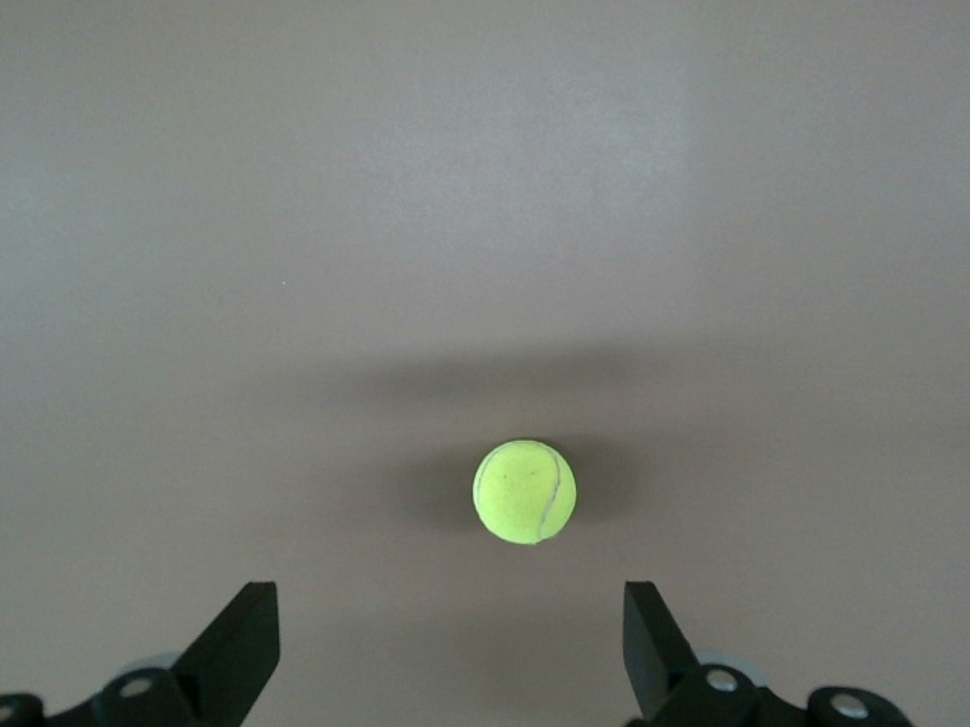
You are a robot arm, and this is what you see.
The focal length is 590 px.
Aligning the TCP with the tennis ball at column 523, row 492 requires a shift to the right.
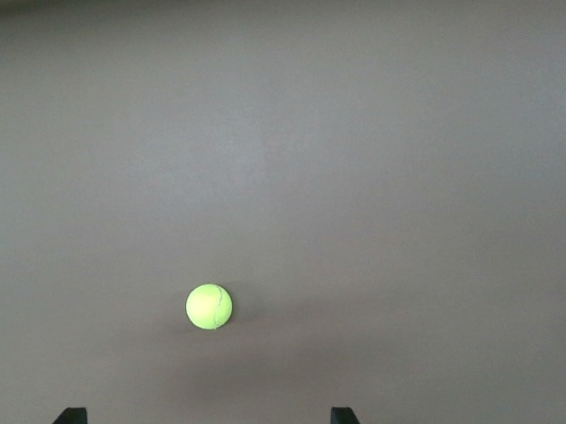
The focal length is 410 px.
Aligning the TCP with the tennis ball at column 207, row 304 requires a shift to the left.
